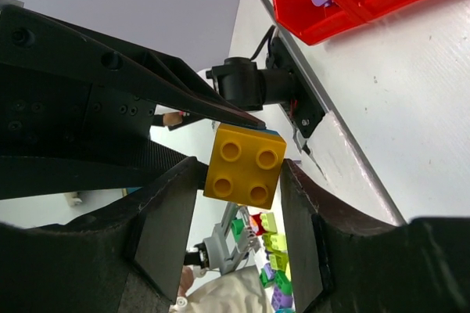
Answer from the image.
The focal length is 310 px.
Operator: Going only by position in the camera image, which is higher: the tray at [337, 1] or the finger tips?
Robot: the tray at [337, 1]
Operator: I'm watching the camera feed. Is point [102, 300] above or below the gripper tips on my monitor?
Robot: below
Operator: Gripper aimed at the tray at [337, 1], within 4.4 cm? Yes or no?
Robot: no
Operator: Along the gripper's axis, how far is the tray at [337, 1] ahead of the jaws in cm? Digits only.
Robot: 23
